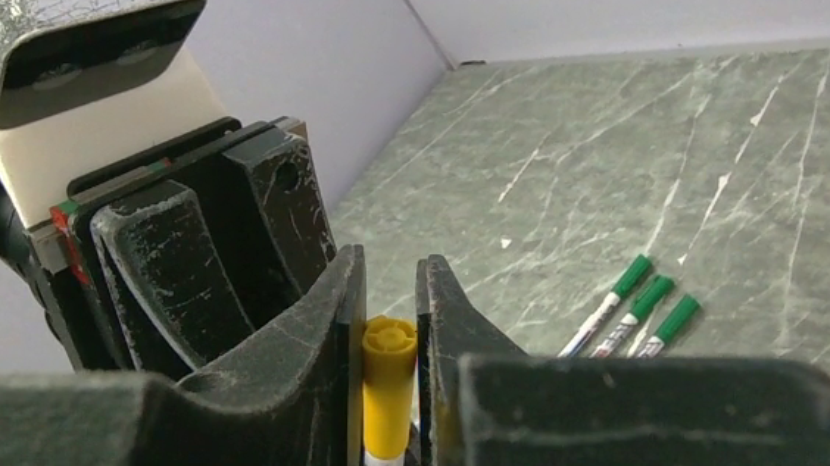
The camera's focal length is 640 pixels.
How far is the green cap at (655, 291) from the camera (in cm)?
49.2
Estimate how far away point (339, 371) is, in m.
0.093
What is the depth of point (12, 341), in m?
0.682
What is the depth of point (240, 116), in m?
0.816
